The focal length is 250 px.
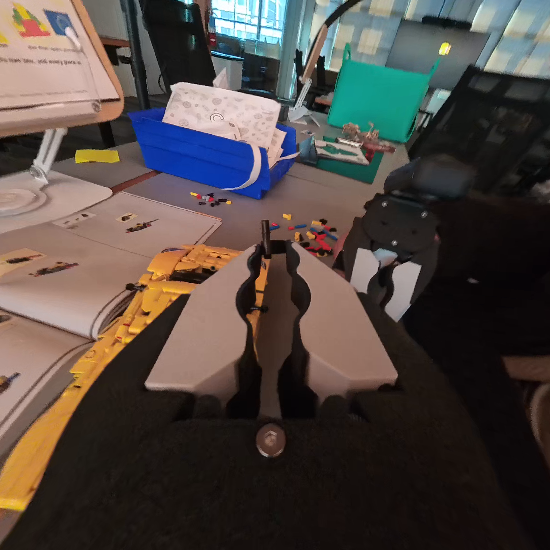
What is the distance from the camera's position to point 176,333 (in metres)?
0.079

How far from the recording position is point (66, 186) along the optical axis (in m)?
0.418

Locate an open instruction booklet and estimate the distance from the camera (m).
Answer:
[88, 260], 0.289 m

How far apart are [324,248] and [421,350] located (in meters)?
0.329

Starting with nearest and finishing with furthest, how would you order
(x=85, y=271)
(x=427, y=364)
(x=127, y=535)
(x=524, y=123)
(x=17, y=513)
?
(x=127, y=535), (x=427, y=364), (x=17, y=513), (x=85, y=271), (x=524, y=123)

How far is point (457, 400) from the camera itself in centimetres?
6.1

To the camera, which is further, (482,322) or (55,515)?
(482,322)

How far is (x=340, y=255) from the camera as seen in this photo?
32.8 cm

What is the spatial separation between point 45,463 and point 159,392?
130mm

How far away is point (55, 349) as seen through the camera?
0.202 metres

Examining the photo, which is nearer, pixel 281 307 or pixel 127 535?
pixel 127 535

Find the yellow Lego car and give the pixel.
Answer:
(174, 279)

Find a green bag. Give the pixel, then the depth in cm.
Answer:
(378, 104), 109.3 cm

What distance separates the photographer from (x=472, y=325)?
292 mm

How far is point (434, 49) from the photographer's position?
4627mm

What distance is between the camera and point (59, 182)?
0.424 meters

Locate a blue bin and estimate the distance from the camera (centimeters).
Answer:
(206, 162), 47.1 centimeters

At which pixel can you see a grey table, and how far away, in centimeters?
(314, 193), 55.8 centimeters

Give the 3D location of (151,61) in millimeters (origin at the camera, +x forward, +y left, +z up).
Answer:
(3879, 1973, 3432)

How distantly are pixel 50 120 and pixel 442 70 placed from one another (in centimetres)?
696.3

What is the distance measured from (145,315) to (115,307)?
6.8 centimetres

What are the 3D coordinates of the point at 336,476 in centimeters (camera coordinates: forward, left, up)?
(4.6, -1.1, -3.6)

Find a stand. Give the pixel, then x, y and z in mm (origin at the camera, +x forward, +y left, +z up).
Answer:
[113,90], at (360, 238, 273)
